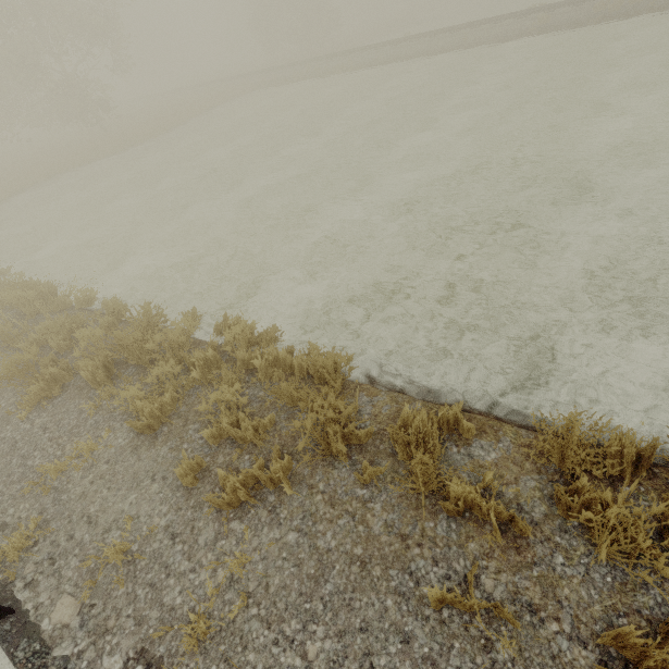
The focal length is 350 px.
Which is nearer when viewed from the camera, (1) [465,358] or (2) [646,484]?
(2) [646,484]

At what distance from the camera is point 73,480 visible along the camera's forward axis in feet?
13.9

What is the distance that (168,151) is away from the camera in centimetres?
1971

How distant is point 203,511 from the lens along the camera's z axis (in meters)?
3.59

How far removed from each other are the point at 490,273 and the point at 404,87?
762 inches

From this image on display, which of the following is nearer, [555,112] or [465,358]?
[465,358]

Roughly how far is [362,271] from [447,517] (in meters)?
4.99

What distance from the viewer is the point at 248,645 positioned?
2730 millimetres

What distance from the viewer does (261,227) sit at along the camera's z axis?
9801 millimetres

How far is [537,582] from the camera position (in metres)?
2.59

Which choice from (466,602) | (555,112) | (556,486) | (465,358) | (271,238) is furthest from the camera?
(555,112)

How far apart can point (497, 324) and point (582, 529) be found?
9.88ft

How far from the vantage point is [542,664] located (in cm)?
230

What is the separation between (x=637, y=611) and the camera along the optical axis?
7.76 ft

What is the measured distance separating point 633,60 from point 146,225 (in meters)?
20.4

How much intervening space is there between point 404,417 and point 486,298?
3146 mm

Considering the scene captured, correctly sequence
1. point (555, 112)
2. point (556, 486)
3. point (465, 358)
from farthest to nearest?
point (555, 112)
point (465, 358)
point (556, 486)

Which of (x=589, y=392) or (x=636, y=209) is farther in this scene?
(x=636, y=209)

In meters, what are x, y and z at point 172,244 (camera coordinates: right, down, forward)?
(-4.83, -2.70, 10.42)

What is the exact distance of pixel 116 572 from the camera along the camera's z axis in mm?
3357

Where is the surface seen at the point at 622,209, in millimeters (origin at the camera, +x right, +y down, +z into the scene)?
(5581, -2426, 6624)
